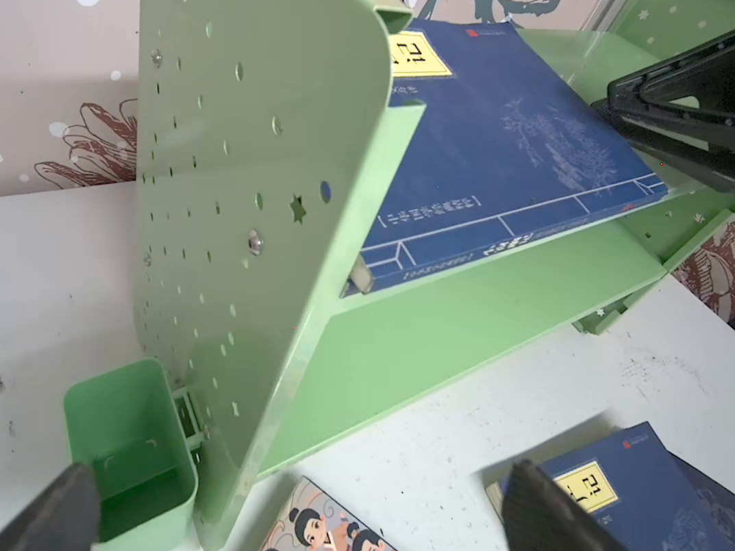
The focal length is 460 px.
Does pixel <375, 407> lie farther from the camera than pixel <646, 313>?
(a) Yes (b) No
(b)
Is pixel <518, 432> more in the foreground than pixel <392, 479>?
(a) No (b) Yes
(a)
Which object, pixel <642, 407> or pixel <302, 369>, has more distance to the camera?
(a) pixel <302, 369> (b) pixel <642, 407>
(b)
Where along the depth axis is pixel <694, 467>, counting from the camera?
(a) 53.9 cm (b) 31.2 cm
(a)
